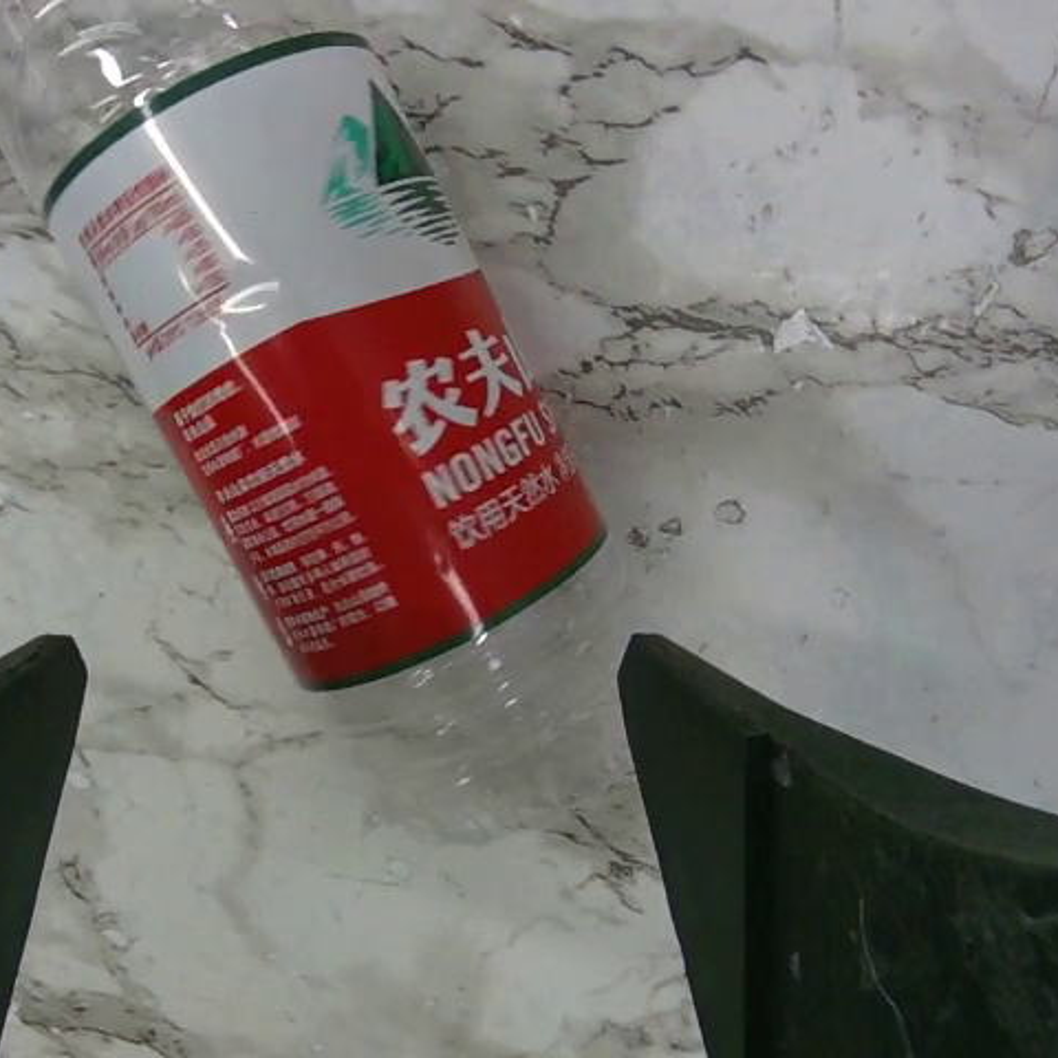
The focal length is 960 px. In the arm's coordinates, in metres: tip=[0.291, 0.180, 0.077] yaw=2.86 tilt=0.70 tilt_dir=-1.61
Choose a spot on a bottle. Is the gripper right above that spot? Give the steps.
Bottle: at (203, 133)
Spot straight below the gripper: (344, 652)
Error right in the image ≈ -0.018 m
Error up in the image ≈ 0.077 m
Image right, in the arm's axes = (cos(yaw), sin(yaw)) = (cos(2.86), sin(2.86)) = (-0.961, 0.278)
Image up, in the arm's axes = (-sin(yaw), cos(yaw)) = (-0.278, -0.961)
Move = error right * image right + error up * image up = -0.018 * (-0.961, 0.278) + 0.077 * (-0.278, -0.961) = (-0.004, -0.079) m
New position = tip + move = (0.291, 0.180) + (-0.004, -0.079) = (0.287, 0.101) m
Length of the move = sqrt((-0.004)^2 + (-0.079)^2) = 0.079 m
Lined up (within 0.02 m)? 0.079 >= 0.02, so no
